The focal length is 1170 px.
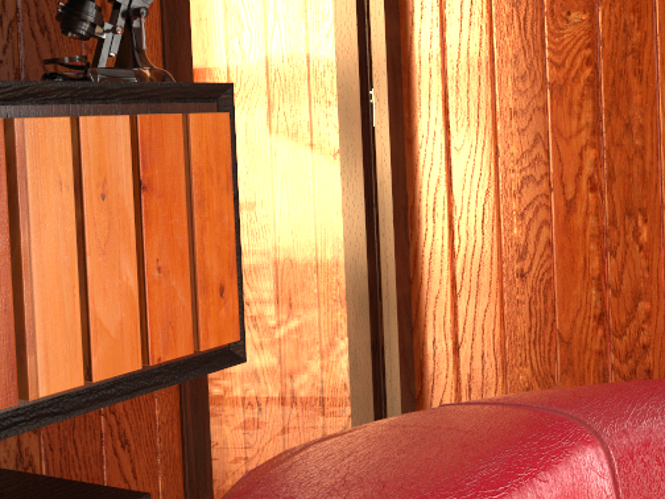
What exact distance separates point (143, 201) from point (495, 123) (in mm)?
1147

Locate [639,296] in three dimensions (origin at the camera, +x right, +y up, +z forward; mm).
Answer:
(608, -94, 2296)

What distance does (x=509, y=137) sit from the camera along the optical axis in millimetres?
2414

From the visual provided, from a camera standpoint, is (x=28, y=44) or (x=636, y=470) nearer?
(x=636, y=470)

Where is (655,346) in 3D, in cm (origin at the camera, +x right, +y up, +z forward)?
(64, -19, 229)

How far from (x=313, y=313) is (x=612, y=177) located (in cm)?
76

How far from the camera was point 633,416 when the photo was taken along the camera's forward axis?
759mm

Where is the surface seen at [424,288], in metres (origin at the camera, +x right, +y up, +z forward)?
(0.20, -0.09, 2.58)

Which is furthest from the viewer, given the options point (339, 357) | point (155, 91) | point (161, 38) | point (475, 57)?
point (339, 357)

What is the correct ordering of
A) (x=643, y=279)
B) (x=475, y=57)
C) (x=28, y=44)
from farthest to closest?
1. (x=475, y=57)
2. (x=643, y=279)
3. (x=28, y=44)

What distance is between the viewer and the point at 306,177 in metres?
2.63

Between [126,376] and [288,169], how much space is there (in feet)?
3.98

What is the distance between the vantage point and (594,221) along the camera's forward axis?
2329 millimetres

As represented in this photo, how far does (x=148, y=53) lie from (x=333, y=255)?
0.84m

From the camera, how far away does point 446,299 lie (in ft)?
8.36

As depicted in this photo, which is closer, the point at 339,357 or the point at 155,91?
the point at 155,91

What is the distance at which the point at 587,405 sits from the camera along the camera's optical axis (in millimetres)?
763

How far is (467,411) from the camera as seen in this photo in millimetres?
763

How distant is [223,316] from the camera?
5.22 ft

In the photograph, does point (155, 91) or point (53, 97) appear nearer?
point (53, 97)

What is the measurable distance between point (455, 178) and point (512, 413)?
1776 millimetres

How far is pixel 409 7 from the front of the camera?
2.51 meters

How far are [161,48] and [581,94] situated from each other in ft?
2.85
